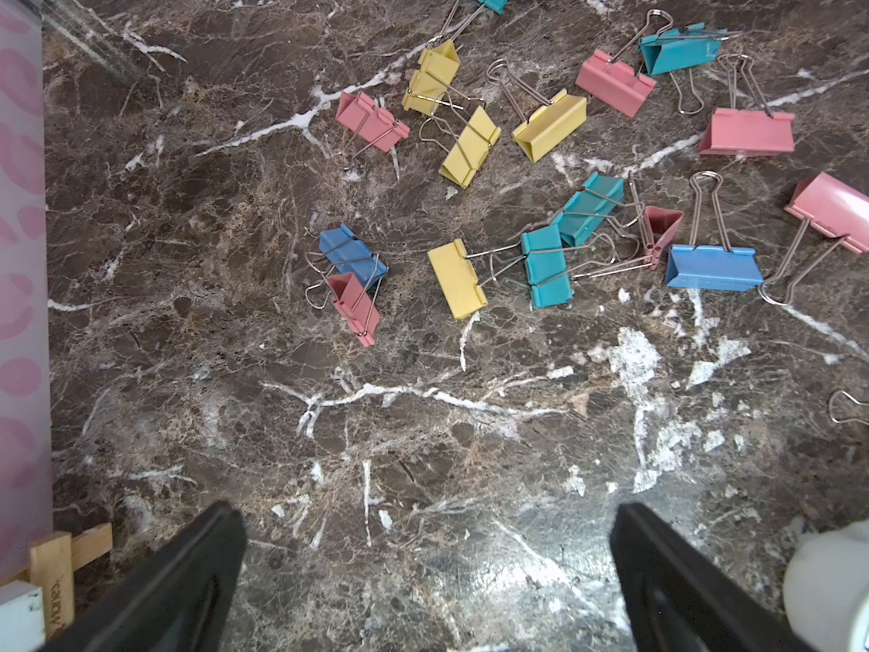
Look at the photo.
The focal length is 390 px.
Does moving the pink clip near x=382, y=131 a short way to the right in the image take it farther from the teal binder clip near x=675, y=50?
No
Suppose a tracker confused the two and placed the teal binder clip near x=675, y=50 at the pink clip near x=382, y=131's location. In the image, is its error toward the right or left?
Left
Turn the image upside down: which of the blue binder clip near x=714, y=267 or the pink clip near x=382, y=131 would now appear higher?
The blue binder clip
